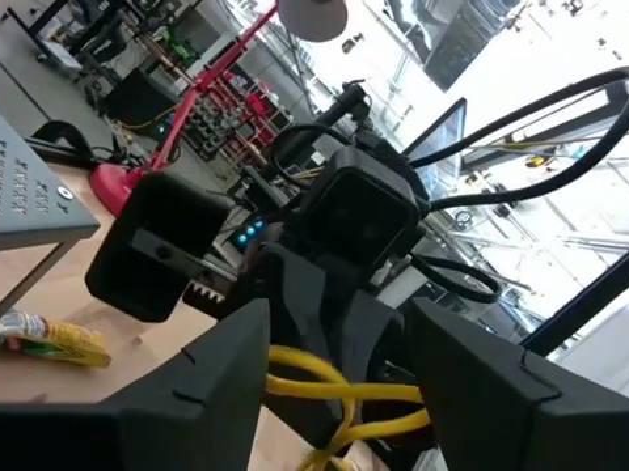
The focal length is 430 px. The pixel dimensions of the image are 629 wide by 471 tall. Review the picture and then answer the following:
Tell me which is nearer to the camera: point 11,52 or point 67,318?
point 67,318

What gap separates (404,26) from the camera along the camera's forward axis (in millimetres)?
4777

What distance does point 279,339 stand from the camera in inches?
6.13

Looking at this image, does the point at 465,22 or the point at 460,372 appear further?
the point at 465,22

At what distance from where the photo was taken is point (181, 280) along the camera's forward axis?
0.183m

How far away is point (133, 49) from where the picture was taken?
4580mm

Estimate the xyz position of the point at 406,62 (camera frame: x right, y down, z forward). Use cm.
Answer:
(109.5, -206.7, 509.0)

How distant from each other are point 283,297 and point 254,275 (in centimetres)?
1.7

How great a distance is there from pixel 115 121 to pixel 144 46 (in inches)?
37.30

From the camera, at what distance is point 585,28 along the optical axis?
3249 millimetres

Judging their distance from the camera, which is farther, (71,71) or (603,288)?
(71,71)

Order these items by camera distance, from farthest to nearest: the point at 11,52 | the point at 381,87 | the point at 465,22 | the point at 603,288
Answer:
the point at 381,87 > the point at 465,22 > the point at 11,52 > the point at 603,288

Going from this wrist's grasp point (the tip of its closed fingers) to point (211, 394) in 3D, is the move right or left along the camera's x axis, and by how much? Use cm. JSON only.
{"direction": "left", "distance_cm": 2.2}

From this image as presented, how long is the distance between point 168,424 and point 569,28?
4200 millimetres

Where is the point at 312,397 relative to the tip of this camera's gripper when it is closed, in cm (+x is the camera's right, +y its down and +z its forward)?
(-0.8, 2.6, 1.1)

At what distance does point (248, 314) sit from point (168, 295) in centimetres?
10.4

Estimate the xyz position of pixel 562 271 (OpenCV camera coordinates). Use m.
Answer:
(2.698, 0.394, 4.657)

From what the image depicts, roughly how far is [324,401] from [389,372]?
8.3 centimetres

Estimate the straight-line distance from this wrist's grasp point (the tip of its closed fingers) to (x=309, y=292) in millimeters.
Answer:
60

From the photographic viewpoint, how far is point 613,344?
142.40 inches

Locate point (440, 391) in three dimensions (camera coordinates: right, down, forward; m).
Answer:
(0.026, 0.032, 0.087)

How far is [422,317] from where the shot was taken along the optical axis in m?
0.096

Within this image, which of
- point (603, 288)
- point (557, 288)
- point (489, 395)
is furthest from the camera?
point (557, 288)

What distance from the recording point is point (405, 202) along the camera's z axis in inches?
7.91

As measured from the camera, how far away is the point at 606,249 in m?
4.262

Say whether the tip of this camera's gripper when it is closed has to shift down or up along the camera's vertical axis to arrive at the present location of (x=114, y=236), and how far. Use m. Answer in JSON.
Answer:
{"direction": "up", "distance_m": 0.020}

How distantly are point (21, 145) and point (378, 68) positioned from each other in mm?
5404
